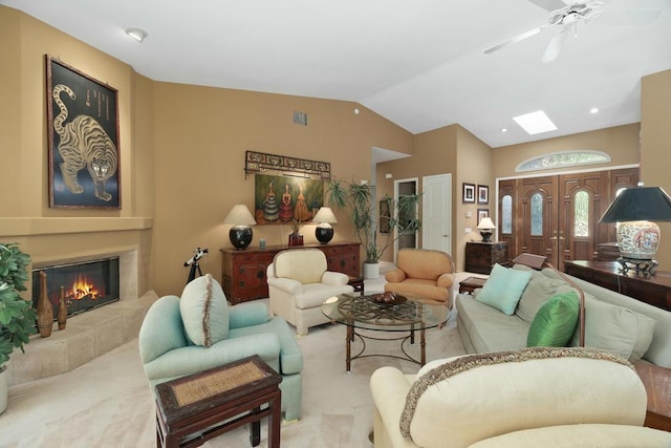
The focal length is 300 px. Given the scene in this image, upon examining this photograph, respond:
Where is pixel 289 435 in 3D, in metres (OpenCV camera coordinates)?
(-0.27, 1.27, 1.81)

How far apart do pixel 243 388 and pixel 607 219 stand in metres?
2.93

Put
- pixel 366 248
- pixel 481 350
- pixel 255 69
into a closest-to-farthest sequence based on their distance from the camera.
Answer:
1. pixel 481 350
2. pixel 255 69
3. pixel 366 248

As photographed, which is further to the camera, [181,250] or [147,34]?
[181,250]

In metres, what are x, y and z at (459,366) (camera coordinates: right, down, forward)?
(0.39, 0.45, 0.94)

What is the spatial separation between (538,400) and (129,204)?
14.1 ft

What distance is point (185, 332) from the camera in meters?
1.97

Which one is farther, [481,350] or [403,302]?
[403,302]

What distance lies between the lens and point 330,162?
6.02 metres

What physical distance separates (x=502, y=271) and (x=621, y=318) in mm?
1483

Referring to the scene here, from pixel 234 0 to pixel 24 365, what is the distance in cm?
359

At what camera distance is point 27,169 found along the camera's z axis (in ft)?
8.73

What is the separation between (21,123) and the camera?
261cm

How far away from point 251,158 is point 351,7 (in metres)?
2.75

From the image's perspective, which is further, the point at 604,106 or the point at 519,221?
the point at 519,221

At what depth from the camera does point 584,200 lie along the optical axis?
6008 mm

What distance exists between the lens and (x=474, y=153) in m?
6.91

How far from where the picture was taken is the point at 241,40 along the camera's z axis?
3520mm

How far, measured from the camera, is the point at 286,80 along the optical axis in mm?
4734

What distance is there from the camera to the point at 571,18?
255 cm

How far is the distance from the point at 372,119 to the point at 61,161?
5.34 m

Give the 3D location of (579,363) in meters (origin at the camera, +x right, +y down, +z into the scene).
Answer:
(0.78, 0.44, 0.96)

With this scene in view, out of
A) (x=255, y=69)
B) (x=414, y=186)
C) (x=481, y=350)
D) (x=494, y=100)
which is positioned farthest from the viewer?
(x=414, y=186)
